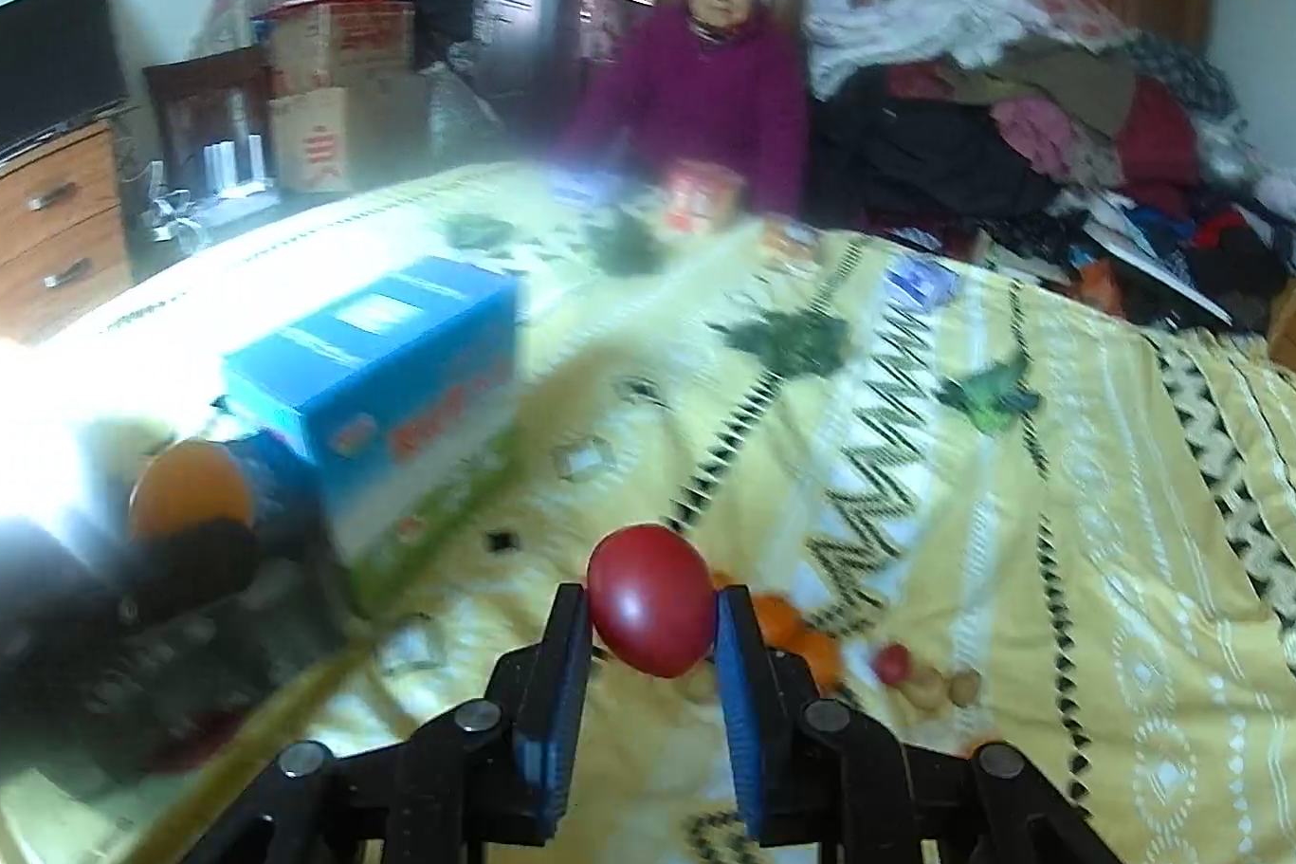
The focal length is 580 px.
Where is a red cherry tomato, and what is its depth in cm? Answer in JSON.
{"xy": [650, 589], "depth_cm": 11.2}
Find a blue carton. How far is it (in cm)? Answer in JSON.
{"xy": [392, 387], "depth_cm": 26.6}
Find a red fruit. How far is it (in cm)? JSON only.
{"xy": [892, 661], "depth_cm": 31.9}
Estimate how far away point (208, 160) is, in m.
1.125
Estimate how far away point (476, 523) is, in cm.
37.9
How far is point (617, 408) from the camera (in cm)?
47.7
